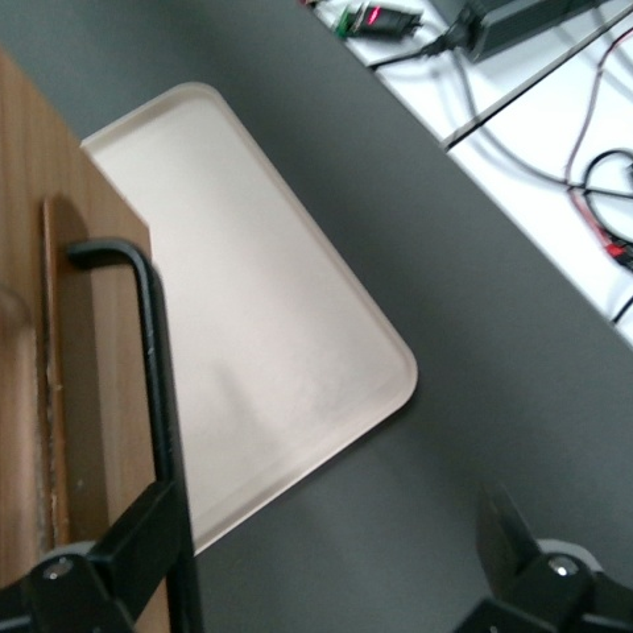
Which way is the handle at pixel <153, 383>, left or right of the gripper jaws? Left, judging by the image.
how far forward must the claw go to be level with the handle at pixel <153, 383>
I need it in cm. 1.2 cm in the pointing direction.
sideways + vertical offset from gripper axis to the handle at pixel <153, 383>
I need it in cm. Move the gripper 5.5 cm to the left and 3.1 cm up.
